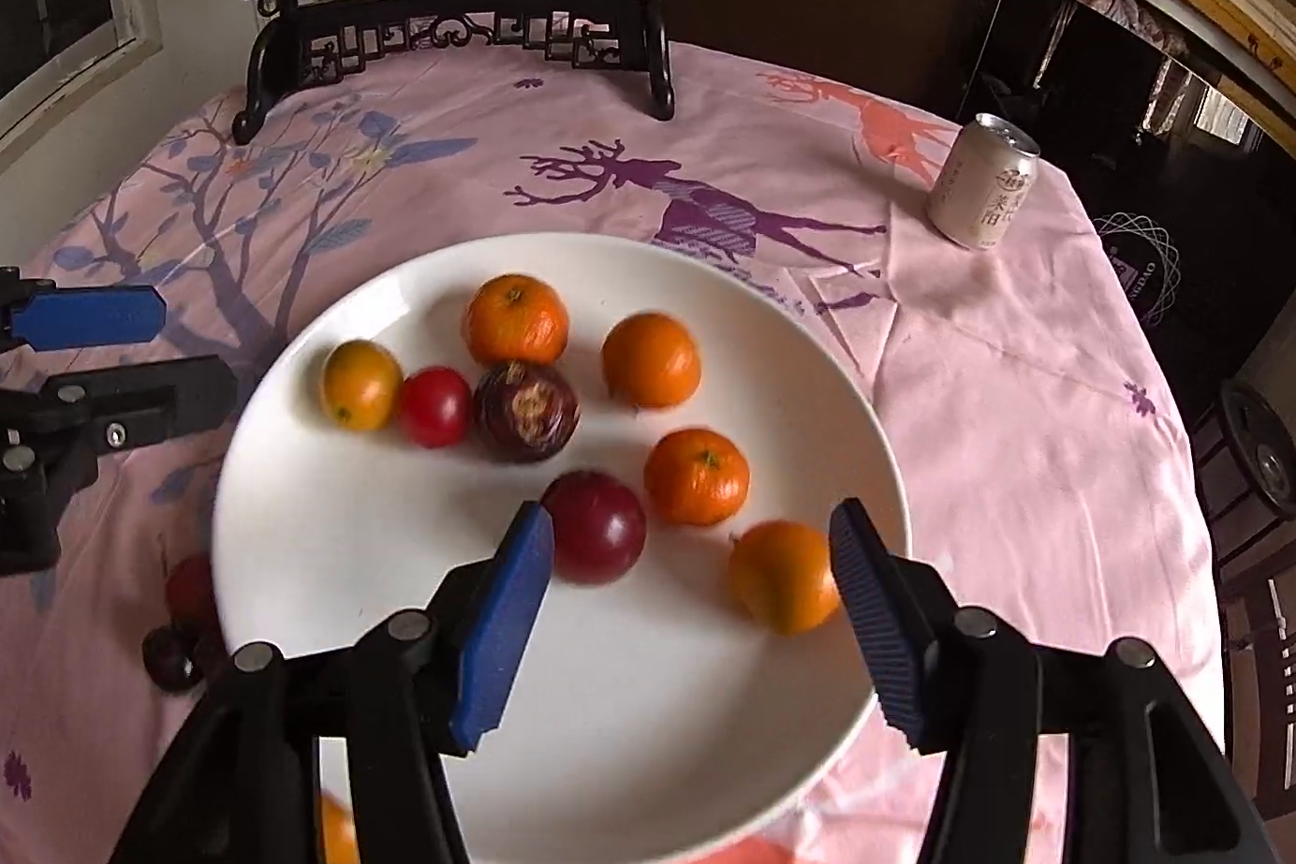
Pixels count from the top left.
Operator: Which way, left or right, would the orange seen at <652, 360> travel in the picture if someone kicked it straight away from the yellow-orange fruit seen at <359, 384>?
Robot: right
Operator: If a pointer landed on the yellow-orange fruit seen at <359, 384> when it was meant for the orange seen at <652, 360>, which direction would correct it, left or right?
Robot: right
